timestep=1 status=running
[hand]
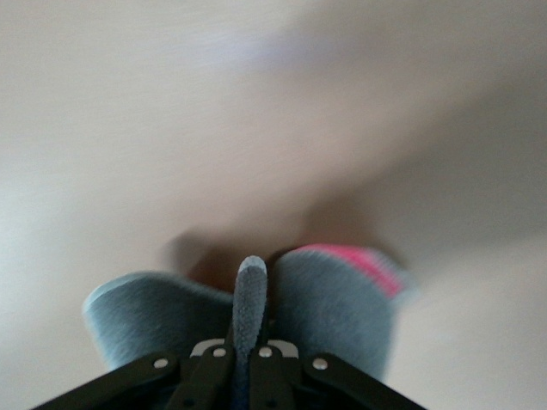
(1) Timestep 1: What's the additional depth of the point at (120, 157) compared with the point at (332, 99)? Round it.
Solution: 0.03m
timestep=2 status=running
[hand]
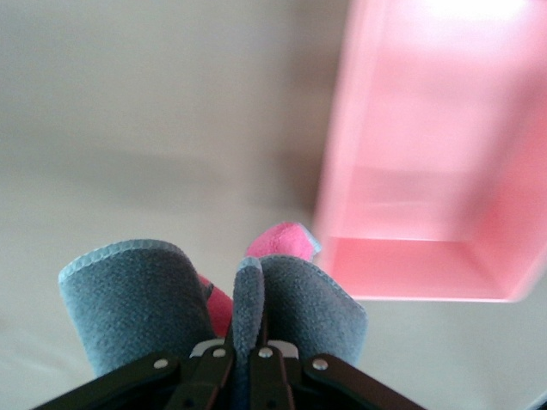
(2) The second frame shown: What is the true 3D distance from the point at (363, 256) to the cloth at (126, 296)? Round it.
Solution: 0.34m
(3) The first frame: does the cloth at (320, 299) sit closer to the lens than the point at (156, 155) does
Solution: yes
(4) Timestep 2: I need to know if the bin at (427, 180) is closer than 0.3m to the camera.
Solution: no
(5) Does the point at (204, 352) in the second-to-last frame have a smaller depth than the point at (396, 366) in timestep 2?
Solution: yes
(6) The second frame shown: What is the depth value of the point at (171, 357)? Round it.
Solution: 0.11m
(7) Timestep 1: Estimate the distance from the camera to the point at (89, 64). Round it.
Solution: 0.17m
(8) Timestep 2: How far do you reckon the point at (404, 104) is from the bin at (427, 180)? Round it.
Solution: 0.11m
